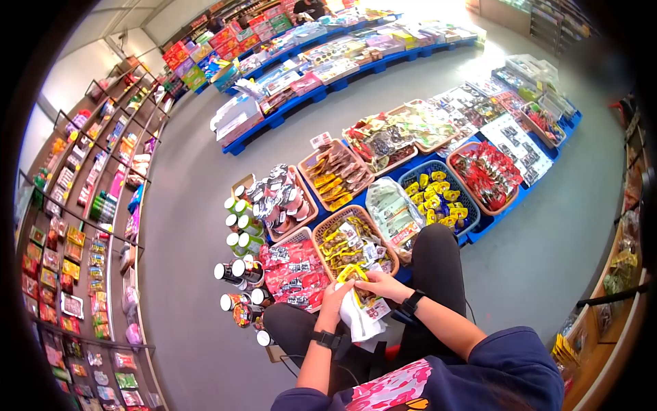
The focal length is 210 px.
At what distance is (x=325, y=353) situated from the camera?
40.2 centimetres

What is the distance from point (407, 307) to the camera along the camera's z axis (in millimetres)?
422

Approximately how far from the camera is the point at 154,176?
2200 millimetres

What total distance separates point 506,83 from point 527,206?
1039mm

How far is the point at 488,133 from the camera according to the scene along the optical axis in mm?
873

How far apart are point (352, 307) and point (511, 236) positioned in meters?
0.923

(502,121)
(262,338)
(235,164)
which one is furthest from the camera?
(235,164)

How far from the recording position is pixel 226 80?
1967mm

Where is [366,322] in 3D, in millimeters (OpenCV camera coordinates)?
(71, 235, 440)

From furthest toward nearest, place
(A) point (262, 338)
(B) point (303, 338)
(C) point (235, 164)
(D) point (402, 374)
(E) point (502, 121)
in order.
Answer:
(C) point (235, 164) > (E) point (502, 121) > (A) point (262, 338) > (B) point (303, 338) > (D) point (402, 374)

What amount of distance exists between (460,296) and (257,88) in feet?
6.269

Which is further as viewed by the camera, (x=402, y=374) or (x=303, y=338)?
(x=303, y=338)

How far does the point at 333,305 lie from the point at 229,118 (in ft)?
5.416

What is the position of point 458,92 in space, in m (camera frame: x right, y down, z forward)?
(0.815, -0.843, 1.027)

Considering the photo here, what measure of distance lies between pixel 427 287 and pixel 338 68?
63.27 inches

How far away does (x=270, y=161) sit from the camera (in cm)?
137.0

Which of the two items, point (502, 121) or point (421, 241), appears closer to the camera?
point (421, 241)

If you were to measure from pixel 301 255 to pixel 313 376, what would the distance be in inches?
20.83

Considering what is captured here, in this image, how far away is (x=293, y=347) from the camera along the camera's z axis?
477 millimetres

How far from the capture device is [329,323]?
0.443m

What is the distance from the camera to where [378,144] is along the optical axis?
884 mm

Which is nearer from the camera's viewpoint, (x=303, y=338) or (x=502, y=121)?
(x=303, y=338)

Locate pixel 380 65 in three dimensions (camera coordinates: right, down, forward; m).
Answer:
(0.389, -1.320, 1.415)
